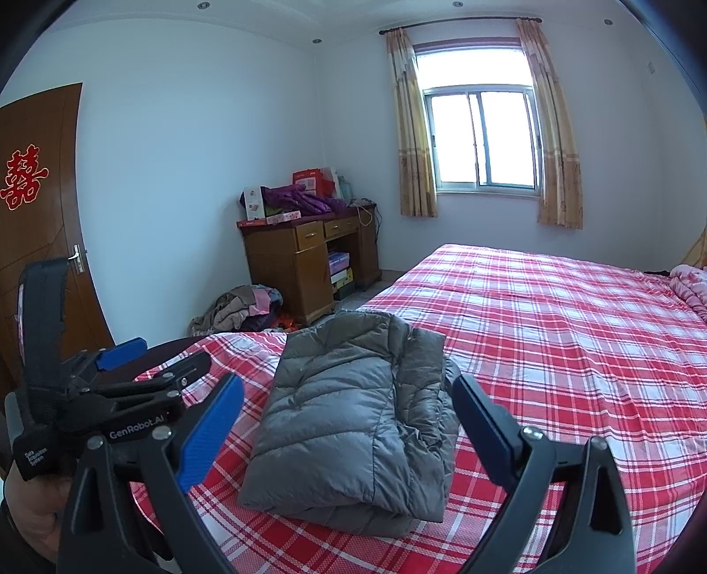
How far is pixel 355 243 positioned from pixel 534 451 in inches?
94.67

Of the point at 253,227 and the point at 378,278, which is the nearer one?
the point at 253,227

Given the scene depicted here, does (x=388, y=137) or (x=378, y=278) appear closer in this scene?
(x=388, y=137)

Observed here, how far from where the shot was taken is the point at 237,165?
1.819 meters

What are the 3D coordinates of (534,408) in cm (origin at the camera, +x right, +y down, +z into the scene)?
(32.5, 18.3, 35.1)

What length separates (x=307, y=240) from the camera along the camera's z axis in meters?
1.806

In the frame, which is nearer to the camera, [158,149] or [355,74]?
[158,149]

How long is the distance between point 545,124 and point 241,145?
8.047 ft

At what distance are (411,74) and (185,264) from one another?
96.39 inches

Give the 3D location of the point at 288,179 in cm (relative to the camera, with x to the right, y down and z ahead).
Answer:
(-52.0, -112.7, 228.6)

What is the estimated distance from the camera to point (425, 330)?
1.290ft

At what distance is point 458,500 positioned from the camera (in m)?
0.245

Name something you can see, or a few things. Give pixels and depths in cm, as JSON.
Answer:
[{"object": "folded grey quilted puffer jacket", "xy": [353, 424], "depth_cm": 26.8}]

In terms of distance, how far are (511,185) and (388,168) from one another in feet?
3.793

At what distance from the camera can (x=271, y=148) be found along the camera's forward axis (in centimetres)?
204.4

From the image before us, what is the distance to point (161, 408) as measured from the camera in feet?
0.364

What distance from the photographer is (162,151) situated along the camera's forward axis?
4.219 feet

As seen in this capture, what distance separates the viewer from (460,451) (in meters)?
0.318
